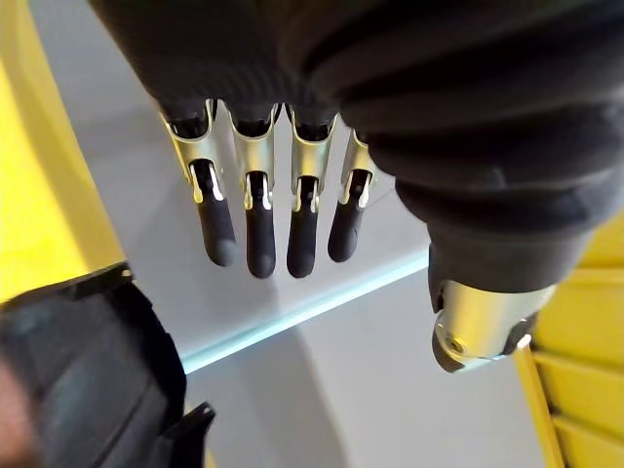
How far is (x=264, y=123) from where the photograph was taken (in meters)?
0.115

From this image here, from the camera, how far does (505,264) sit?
8.6cm

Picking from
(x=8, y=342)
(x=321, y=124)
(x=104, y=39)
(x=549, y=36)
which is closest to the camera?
(x=549, y=36)

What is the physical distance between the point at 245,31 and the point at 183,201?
0.702 m

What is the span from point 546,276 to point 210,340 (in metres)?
0.733

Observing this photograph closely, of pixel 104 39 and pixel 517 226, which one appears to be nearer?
pixel 517 226

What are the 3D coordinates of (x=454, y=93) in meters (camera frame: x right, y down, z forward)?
(0.022, -0.025, 0.049)

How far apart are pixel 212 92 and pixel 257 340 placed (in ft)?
2.320

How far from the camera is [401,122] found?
0.057 m

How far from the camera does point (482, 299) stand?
0.154m

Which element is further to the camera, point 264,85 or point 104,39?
point 104,39

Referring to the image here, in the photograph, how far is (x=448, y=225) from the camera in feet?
0.236

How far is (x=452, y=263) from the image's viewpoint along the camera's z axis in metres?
0.098

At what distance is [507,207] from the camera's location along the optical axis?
6.3 centimetres

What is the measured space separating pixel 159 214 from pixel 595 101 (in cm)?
75.3

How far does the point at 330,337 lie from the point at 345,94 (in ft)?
2.430

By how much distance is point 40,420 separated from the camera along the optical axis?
167 mm

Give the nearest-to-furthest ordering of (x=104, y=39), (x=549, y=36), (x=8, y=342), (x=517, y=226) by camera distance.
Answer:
1. (x=549, y=36)
2. (x=517, y=226)
3. (x=8, y=342)
4. (x=104, y=39)

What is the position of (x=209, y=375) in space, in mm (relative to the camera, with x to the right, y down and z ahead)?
(-258, 311, 691)

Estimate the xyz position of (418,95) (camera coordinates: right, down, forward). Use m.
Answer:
(0.017, -0.026, 0.052)

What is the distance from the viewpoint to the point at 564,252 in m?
0.077

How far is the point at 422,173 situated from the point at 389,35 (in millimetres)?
26
